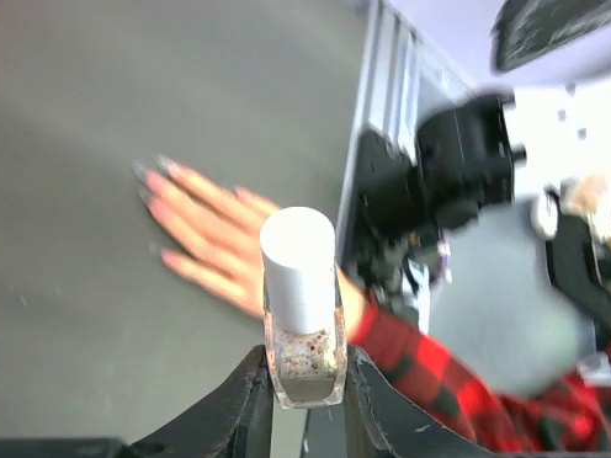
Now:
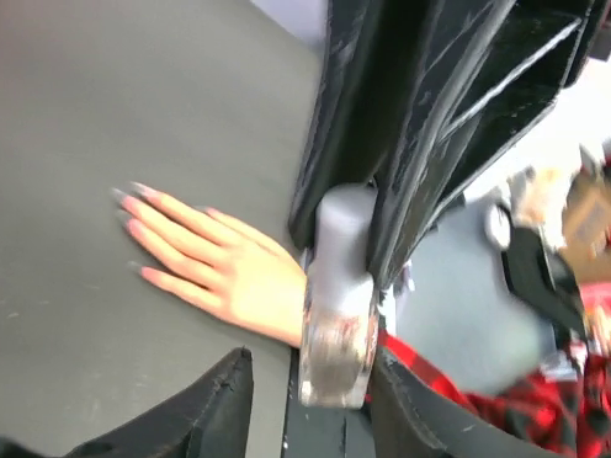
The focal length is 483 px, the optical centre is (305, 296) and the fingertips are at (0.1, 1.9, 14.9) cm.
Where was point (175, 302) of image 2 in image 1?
[197, 291]
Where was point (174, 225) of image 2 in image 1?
[199, 207]
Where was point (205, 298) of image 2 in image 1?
[228, 287]
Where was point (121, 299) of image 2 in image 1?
[141, 286]
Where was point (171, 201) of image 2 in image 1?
[198, 180]
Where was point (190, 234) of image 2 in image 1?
[215, 218]
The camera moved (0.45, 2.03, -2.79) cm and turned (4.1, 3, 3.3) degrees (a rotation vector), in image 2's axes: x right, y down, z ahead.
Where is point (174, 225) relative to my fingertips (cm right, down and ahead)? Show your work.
Same point in image 1: (199, 207)
Lens distortion: small
Without the rotation = (199, 207) rotated by (-4.1, -3, -3.3) degrees = (169, 248)
Shift in y = 248 - 225 = 23 px
Pixels from centre = 248 - 296 = -48 px
Depth = (focal length · move down - pixels from centre · move ahead) / shift = (483 · 2.03 - (-48) · (-2.79)) / 23 = (980.49 - 133.92) / 23 = 846.57 / 23 = 36.8 cm
Right of the camera = (x - centre x) · depth / focal length = (174 - 305) · 36.8 / 483 = -10.0 cm
Down from the camera = (y - centre y) · depth / focal length = (225 - 296) · 36.8 / 483 = -5.4 cm
From the fingertips = (right, down, depth) - fingertips = (-10.0, -5.4, 36.8) - (0.1, 1.9, 14.9) = (-10.1, -7.3, 21.9) cm
Between the fingers? no
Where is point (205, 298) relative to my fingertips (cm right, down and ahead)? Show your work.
Same point in image 1: (228, 287)
Lens distortion: small
Without the rotation = (228, 287) rotated by (-4.1, -3, -3.3) degrees = (202, 327)
Shift in y = 327 - 298 = 29 px
Pixels from centre = 327 - 296 = 31 px
Depth = (focal length · move down - pixels from centre · move ahead) / shift = (483 · 2.03 - 31 · (-2.79)) / 29 = (980.49 - (-86.49)) / 29 = 1066.98 / 29 = 36.8 cm
Right of the camera = (x - centre x) · depth / focal length = (205 - 305) · 36.8 / 483 = -7.6 cm
Down from the camera = (y - centre y) · depth / focal length = (298 - 296) · 36.8 / 483 = 0.2 cm
From the fingertips = (right, down, depth) - fingertips = (-7.6, 0.2, 36.8) - (0.1, 1.9, 14.9) = (-7.7, -1.7, 21.9) cm
Between the fingers? no
